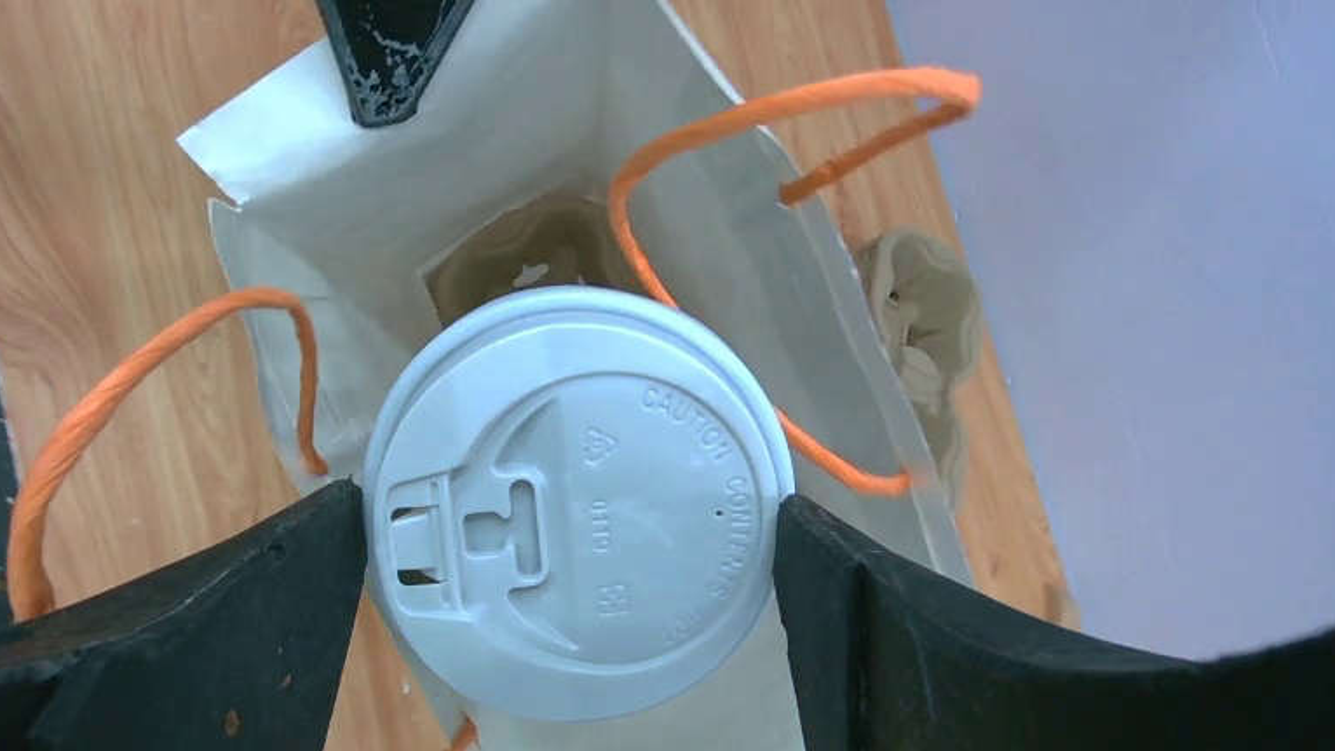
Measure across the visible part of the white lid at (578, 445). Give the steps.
Actual size ≈ 8.3 cm
Edges: (578, 288), (578, 718)
Apparent size = 718 - 288 = 430 px
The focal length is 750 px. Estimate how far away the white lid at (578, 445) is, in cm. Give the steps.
Depth = focal length * actual size / apparent size = 750 * 8.3 / 430 = 14.5 cm
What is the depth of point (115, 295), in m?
0.35
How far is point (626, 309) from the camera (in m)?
0.14
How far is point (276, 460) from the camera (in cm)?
37.2
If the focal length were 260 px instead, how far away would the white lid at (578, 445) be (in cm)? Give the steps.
Depth = focal length * actual size / apparent size = 260 * 8.3 / 430 = 5.0 cm
